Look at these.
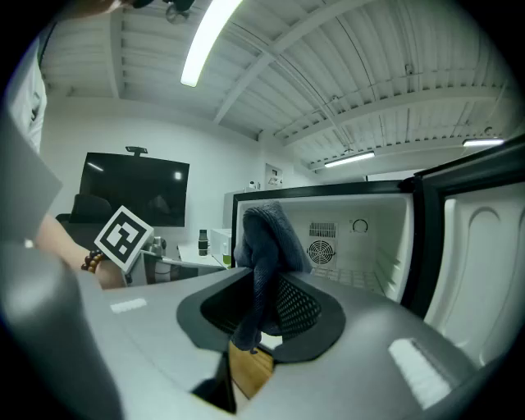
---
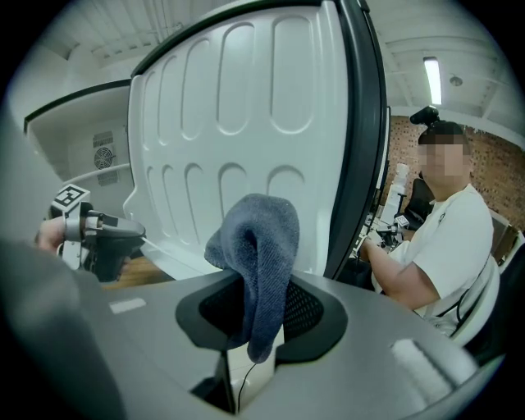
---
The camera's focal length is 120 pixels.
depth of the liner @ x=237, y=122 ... 112 millimetres
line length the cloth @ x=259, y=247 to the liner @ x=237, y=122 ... 121 millimetres
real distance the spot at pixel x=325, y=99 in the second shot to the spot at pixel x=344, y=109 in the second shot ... 24 millimetres
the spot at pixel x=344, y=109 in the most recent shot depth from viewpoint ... 71 millimetres
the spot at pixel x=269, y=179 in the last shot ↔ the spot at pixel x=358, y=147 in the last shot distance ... 86 millimetres
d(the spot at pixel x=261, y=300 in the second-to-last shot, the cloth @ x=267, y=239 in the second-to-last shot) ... 55 millimetres
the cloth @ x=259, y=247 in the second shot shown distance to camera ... 79 millimetres
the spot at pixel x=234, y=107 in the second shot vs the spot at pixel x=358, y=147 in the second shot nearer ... the spot at pixel x=358, y=147 in the second shot
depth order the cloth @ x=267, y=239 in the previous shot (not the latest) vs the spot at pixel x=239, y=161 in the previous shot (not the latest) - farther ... the spot at pixel x=239, y=161 in the previous shot (not the latest)
